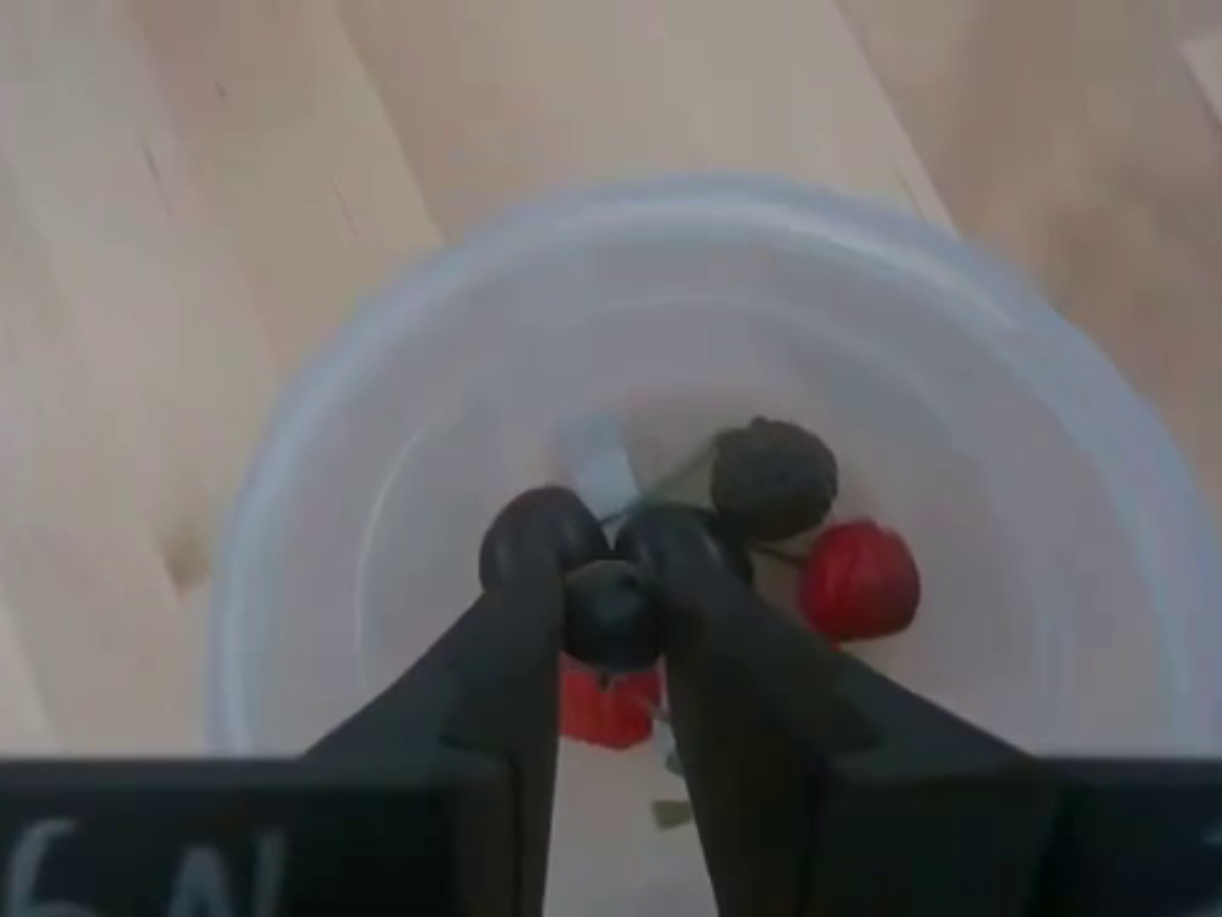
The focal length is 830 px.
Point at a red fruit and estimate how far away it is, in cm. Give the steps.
Pixel: (859, 576)
Endpoints: (860, 520), (860, 638)
Apparent size = 638 - 520 = 118 px
Physical size ≈ 2.2 cm
Distance from the camera = focal length · physical size / apparent size = 830 · 2.2 / 118 = 15.5 cm
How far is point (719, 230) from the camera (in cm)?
16.4
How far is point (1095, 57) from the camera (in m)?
0.15
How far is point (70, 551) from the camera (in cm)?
20.1
